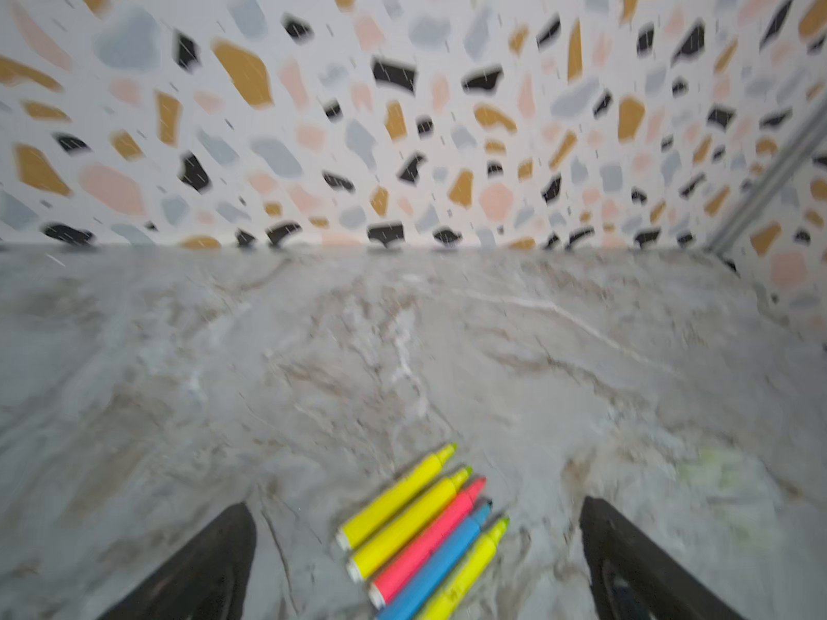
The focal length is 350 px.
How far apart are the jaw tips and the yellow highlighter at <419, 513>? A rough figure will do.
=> roughly 8in
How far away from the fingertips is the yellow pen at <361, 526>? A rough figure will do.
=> roughly 8in
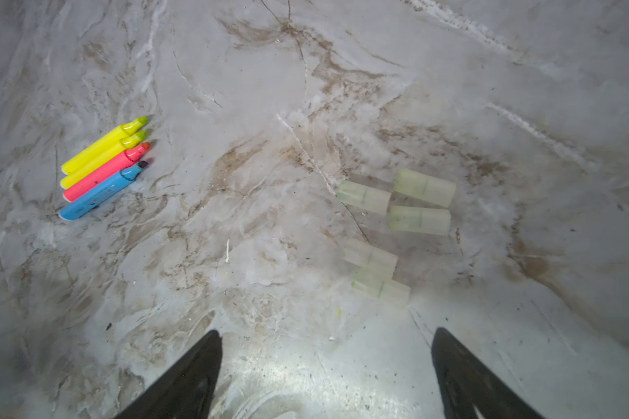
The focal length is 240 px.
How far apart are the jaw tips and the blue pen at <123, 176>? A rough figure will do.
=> roughly 10in
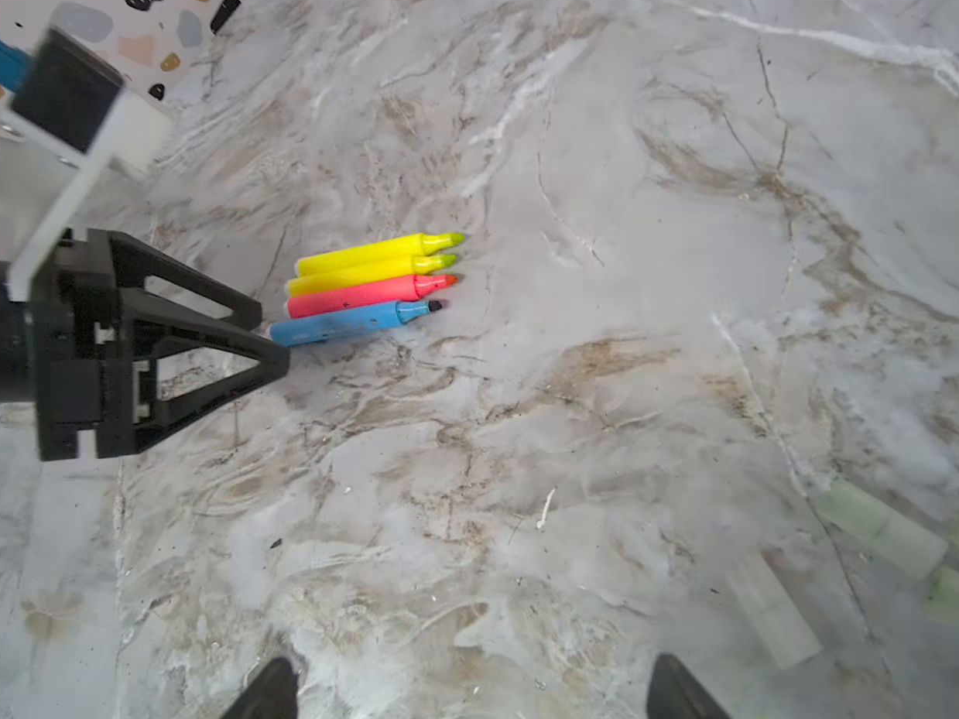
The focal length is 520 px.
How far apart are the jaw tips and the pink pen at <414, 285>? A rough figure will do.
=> roughly 10in
